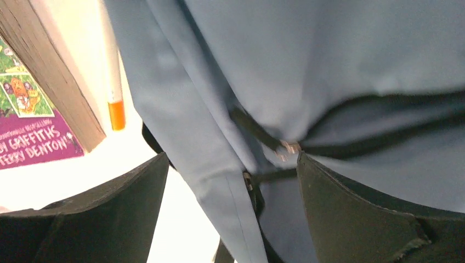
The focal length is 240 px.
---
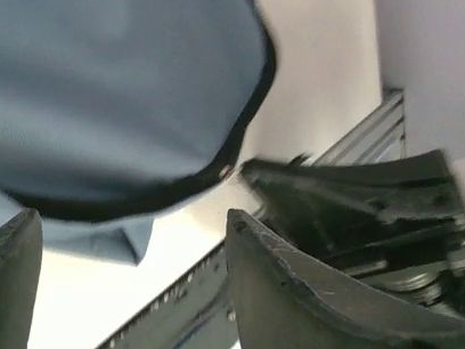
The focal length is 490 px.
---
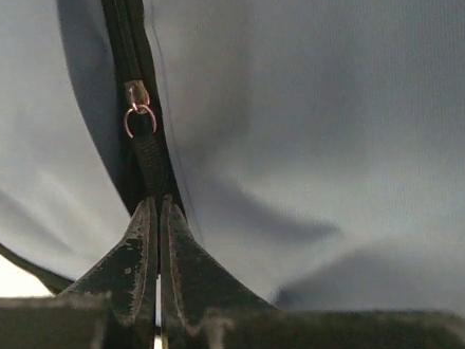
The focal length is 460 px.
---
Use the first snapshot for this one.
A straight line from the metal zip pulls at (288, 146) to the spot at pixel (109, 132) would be 180 millimetres long.
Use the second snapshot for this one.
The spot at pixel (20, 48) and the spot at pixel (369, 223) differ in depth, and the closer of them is the spot at pixel (20, 48).
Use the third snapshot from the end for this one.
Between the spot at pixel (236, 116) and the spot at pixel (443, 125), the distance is 158 millimetres.
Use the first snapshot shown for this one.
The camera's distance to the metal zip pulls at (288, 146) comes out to 190 millimetres.
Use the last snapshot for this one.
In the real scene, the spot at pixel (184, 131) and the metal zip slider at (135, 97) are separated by 23 millimetres, point to point.
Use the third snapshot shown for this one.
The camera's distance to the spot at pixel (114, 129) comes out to 187 millimetres.
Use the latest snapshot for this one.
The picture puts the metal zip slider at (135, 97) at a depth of 171 millimetres.
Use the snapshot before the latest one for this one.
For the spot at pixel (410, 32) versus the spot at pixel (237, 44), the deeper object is the spot at pixel (410, 32).
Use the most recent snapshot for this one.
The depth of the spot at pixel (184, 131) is 171 millimetres.
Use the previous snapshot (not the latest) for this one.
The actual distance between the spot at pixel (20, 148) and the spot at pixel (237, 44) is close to 169 millimetres.
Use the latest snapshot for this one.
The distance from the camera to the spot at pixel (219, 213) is 179 millimetres.
